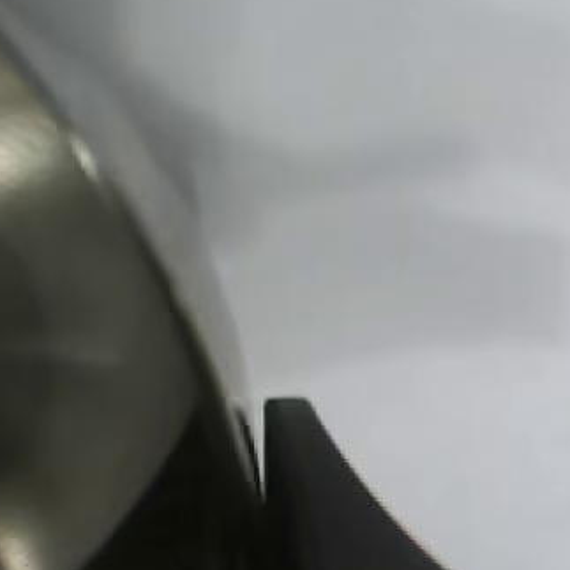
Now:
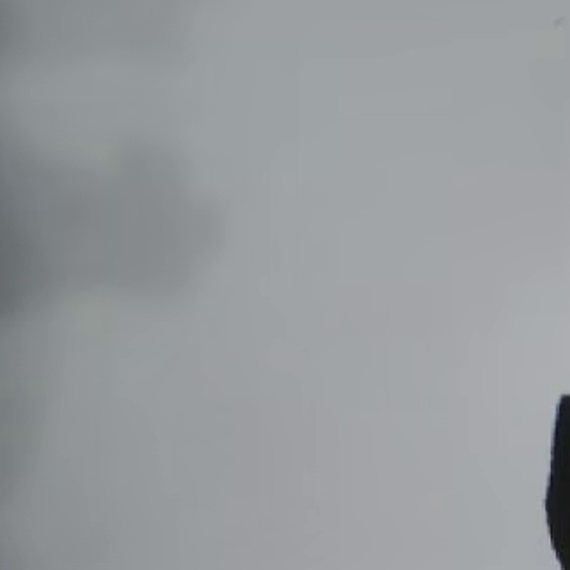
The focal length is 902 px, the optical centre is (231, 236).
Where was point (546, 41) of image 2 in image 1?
out of view
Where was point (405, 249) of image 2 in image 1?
out of view
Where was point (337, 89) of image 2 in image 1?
out of view
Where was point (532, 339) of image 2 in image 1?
out of view
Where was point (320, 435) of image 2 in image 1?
out of view
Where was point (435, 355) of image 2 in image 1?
out of view
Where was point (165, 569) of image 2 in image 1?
out of view
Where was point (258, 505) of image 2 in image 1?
out of view
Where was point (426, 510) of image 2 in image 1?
out of view
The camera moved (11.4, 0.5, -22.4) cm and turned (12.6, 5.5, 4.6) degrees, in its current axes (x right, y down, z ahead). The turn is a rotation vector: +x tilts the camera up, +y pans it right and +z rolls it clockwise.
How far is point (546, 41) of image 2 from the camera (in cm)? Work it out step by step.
In image 1: out of view, so can't triangulate
Depth by eye ≈ 38.2 cm
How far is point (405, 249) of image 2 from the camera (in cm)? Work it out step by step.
In image 1: out of view, so can't triangulate
Depth by eye ≈ 38.7 cm
